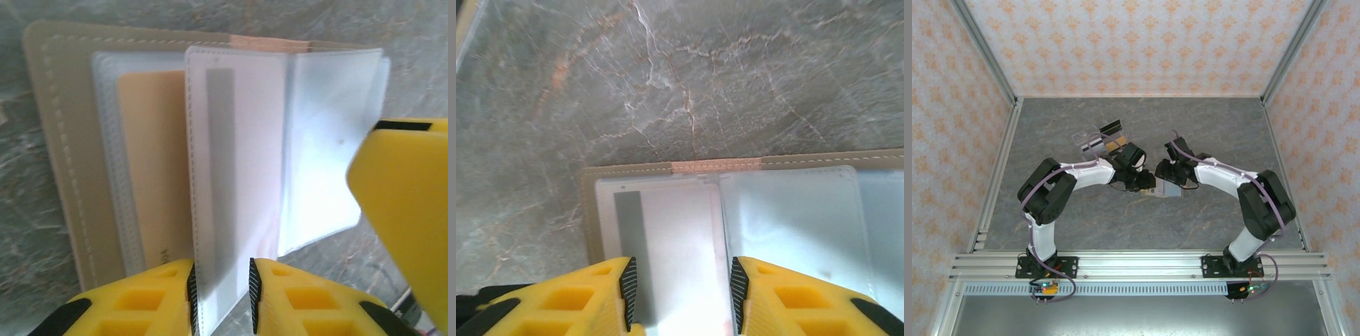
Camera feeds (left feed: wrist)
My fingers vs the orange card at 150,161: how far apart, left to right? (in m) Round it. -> left by 0.02 metres
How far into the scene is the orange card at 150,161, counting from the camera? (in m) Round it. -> 0.09 metres
